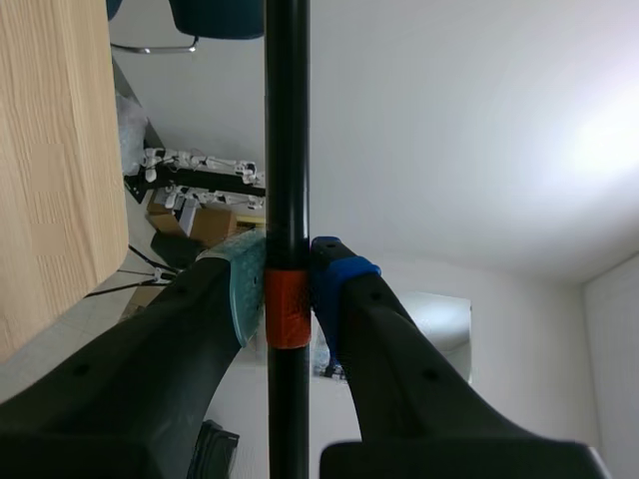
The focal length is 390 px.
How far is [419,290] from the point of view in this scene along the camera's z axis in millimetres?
2406

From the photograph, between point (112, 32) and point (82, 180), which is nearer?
point (82, 180)

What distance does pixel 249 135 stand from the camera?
166.2cm

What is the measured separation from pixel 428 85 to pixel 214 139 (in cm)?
93.7

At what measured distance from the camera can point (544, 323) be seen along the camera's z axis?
236.3 centimetres

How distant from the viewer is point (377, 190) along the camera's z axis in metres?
1.851

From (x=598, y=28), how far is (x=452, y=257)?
1487mm

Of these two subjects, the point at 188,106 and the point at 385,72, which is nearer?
the point at 385,72

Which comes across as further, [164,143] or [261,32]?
[164,143]

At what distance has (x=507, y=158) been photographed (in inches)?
60.62

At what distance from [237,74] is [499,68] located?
2.847 feet

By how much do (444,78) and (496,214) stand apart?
872 mm

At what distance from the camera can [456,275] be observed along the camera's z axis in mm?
2448

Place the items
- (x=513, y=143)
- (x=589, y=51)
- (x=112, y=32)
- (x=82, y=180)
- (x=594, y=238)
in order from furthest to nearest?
(x=594, y=238) → (x=513, y=143) → (x=112, y=32) → (x=589, y=51) → (x=82, y=180)

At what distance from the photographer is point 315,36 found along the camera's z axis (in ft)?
3.899

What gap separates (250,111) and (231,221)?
2.688 feet

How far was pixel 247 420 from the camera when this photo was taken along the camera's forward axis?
2089mm

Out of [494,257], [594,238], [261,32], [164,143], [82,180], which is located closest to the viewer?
[82,180]

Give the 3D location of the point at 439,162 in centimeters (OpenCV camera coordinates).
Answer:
(47.1, -31.2, 161.4)

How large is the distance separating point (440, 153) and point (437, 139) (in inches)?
3.33

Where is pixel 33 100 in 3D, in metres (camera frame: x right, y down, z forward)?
(-0.269, -0.126, 0.354)

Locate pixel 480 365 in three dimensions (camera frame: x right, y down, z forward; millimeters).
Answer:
(894, 741, 2240)

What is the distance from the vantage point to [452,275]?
8.026ft
